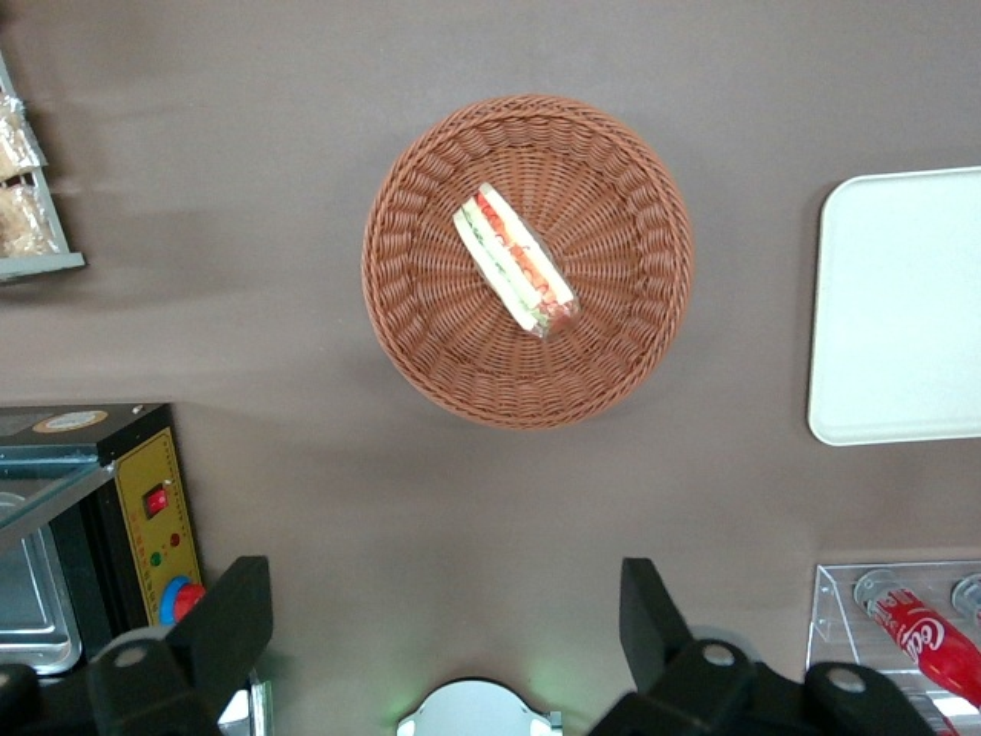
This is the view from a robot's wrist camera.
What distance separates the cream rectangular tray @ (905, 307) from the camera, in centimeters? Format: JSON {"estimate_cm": 57.9}
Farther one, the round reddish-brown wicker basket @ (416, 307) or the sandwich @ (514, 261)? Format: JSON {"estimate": "round reddish-brown wicker basket"}
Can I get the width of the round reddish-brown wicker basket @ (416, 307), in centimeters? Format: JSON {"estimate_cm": 29.1}
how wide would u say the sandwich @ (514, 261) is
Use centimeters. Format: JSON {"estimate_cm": 5.4}
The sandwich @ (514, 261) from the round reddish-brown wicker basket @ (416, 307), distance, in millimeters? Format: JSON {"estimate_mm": 135}
